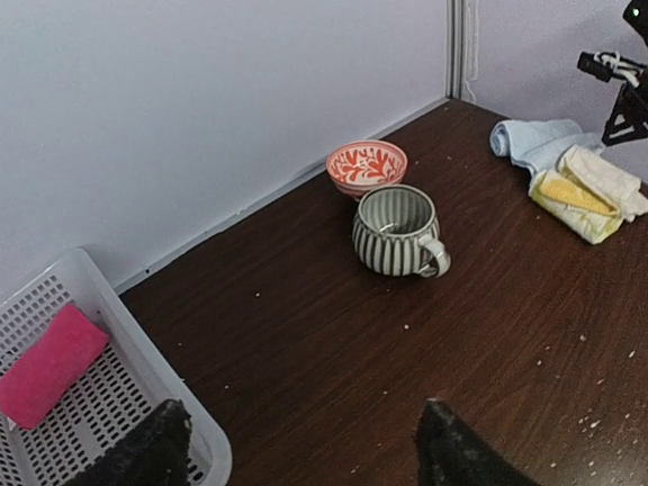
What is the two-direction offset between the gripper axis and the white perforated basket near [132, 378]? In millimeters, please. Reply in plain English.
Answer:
To center the white perforated basket near [132, 378] on the tool axis, the gripper moves 189 mm left and 222 mm down.
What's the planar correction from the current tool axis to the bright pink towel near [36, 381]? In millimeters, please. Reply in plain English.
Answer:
The alignment correction needed for the bright pink towel near [36, 381] in the gripper's own frame is 290 mm left and 203 mm down.
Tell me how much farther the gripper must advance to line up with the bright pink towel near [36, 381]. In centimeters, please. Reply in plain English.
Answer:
The fingertips would draw level with the bright pink towel near [36, 381] after a forward move of 16.1 cm.
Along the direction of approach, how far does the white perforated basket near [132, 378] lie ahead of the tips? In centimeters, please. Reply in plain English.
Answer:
Moving straight along its axis, the tool tip reaches the level of the white perforated basket near [132, 378] after 20.7 cm.
